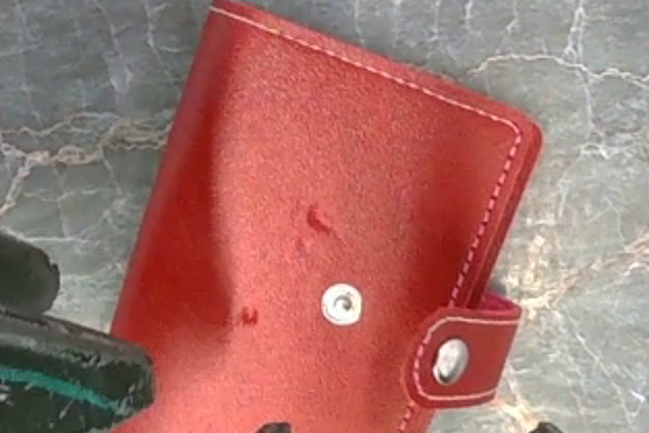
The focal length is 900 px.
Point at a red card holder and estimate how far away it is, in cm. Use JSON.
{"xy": [309, 315], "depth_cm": 19.6}
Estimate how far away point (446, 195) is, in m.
0.191
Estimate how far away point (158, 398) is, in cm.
20.1
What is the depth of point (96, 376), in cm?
15.7
